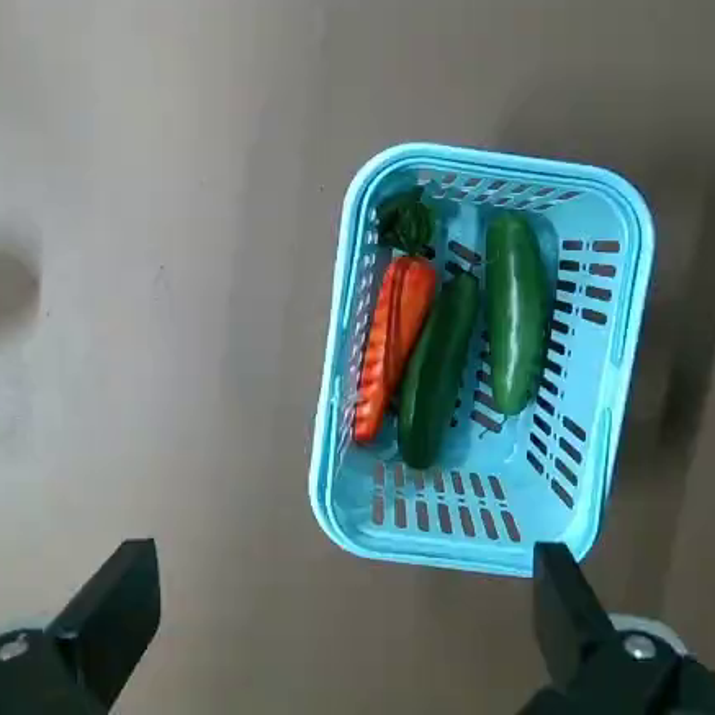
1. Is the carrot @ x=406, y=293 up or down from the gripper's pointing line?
up
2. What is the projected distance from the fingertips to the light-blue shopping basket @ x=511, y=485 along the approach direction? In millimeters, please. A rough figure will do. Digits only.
370
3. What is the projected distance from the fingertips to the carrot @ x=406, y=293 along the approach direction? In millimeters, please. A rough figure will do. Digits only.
363
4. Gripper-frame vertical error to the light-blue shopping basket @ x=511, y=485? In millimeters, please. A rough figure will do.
125 down
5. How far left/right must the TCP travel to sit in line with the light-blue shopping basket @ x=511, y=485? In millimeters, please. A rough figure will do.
114 to the right
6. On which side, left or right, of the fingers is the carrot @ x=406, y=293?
right
